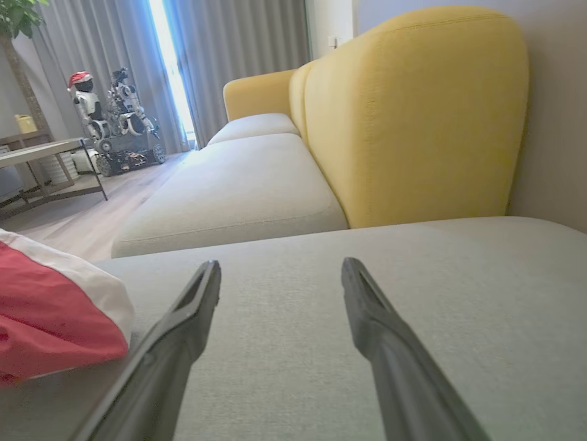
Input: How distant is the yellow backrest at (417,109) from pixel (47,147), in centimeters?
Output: 241.9 cm.
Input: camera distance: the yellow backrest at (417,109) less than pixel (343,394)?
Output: No.
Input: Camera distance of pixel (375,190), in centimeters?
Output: 61.4 cm.
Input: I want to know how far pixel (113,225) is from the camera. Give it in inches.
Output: 68.4 in.
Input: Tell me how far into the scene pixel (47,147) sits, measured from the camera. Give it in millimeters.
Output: 1993 mm.
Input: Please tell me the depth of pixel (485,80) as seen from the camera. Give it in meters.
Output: 0.529 m.
